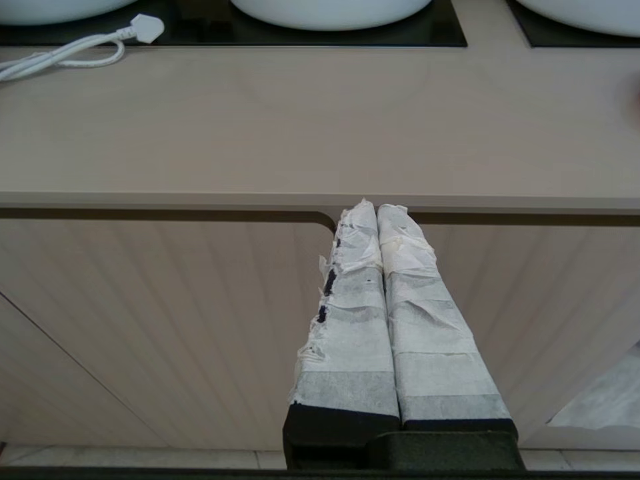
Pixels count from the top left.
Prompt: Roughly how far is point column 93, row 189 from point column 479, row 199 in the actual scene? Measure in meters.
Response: 0.353 meters

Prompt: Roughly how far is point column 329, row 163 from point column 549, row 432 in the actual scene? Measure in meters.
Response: 0.899 meters

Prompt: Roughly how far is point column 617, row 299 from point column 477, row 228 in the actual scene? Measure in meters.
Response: 0.226 meters

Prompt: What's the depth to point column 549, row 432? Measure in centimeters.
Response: 95.5 centimeters

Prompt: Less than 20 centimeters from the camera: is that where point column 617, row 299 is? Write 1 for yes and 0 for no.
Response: 0

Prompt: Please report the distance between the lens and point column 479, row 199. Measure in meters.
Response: 0.387 meters

